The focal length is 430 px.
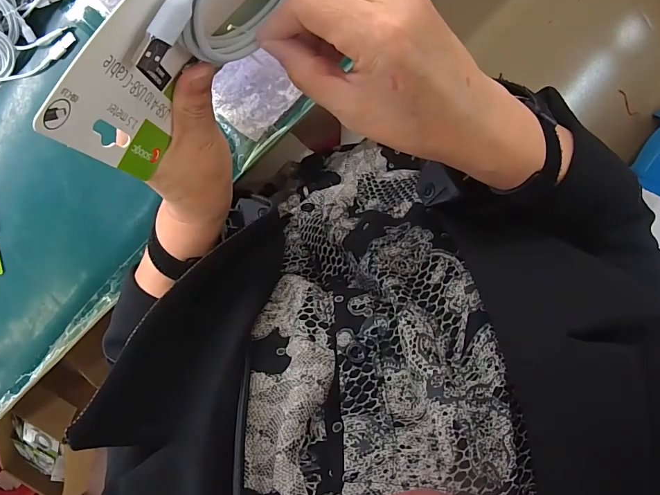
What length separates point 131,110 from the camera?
0.17m

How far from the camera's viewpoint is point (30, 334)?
47.0 centimetres

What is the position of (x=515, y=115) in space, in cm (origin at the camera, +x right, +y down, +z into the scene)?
(10.3, -6.6, 20.7)

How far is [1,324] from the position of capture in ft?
1.53

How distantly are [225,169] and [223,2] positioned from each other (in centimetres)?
10.0

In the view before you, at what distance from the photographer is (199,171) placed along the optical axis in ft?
0.76

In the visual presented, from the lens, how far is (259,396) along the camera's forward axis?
226 mm

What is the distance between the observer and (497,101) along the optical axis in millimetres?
199

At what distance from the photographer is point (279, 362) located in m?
0.24

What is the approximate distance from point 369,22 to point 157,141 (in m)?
0.13

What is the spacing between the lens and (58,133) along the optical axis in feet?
0.45

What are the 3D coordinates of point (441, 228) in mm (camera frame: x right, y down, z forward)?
(72, -11, 268)

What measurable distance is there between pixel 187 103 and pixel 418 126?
0.12 metres

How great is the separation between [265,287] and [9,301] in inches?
16.30

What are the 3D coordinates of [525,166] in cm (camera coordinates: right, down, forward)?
(11.0, -4.0, 21.6)

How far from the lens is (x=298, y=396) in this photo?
211 mm
